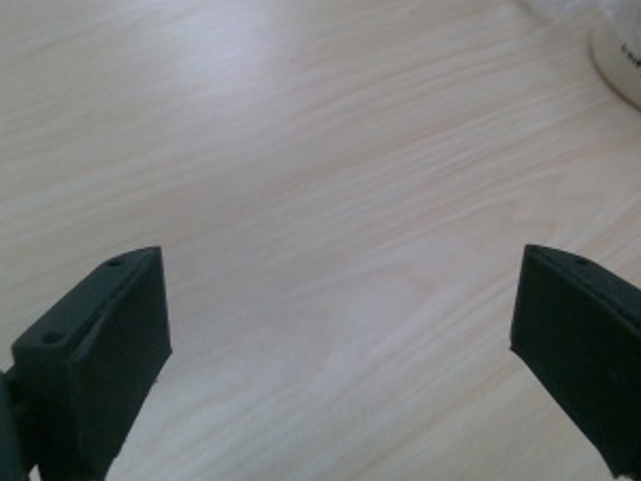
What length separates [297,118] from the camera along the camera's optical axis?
0.893ft

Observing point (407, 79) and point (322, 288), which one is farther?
point (407, 79)

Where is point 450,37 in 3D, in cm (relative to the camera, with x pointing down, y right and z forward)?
(-14.3, 9.1, 32.9)

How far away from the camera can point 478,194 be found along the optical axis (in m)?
0.255

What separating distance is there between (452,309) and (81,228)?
0.595ft

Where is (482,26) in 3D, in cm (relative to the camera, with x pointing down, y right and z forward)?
(-15.5, 11.6, 33.9)

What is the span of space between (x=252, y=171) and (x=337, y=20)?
0.150 meters

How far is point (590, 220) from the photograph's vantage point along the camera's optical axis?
0.255 metres

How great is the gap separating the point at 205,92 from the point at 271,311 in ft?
0.483

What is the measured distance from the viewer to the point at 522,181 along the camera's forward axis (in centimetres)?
26.4

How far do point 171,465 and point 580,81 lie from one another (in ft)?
1.091

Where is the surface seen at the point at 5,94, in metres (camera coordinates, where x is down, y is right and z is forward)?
(-0.085, -0.184, 0.259)

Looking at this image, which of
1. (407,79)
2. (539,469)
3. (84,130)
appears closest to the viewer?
(539,469)

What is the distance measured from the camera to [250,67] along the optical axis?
29.1 centimetres

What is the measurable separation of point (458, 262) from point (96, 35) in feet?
0.874

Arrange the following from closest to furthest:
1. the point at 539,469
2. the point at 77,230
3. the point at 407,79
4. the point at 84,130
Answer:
1. the point at 539,469
2. the point at 77,230
3. the point at 84,130
4. the point at 407,79

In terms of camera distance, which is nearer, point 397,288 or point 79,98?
point 397,288

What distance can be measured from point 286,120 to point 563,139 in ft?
0.548

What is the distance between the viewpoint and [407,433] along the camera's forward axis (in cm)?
18.7

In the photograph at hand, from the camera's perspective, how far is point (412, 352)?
8.07 inches

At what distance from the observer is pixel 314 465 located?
0.177 metres

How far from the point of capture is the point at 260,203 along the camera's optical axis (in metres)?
0.238

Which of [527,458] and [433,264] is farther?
[433,264]
